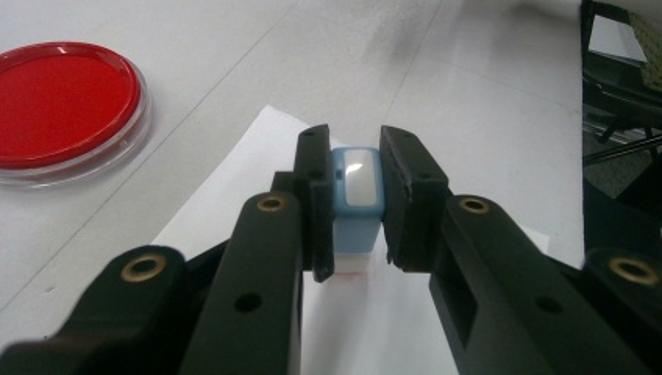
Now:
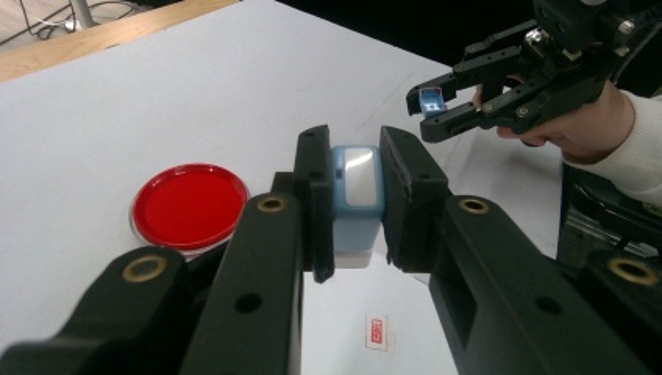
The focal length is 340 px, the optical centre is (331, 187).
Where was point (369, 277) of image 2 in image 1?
hidden
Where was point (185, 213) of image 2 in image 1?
[38, 111]
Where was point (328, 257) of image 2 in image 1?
on the gripper
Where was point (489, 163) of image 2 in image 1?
[485, 18]
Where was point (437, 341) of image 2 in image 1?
hidden
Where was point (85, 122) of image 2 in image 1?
out of view
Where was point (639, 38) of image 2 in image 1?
moved
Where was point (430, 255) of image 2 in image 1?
on the gripper
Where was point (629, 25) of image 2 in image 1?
out of view
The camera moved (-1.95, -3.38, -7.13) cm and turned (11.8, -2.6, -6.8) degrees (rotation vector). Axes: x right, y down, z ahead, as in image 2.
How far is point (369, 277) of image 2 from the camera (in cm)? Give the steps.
In image 1: hidden, so can't triangulate
Depth ≈ 23.1 cm
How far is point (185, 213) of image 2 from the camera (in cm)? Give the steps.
In image 1: (38, 111)
Lens distortion: small
Corrected for the turn = (38, 111) rotated by (-11.8, 2.6, 6.8) degrees = (79, 153)
Shift in x = 79 − 185 = -106 px
Pixels from centre = 79 − 331 = -252 px
Depth = (focal length × move right − pixels from centre × move ahead) / shift = (340 × (-1.95) − (-252) × (-7.13)) / (-106) = (-663 − 1796.76) / (-106) = -2459.76 / (-106) = 23.2 cm
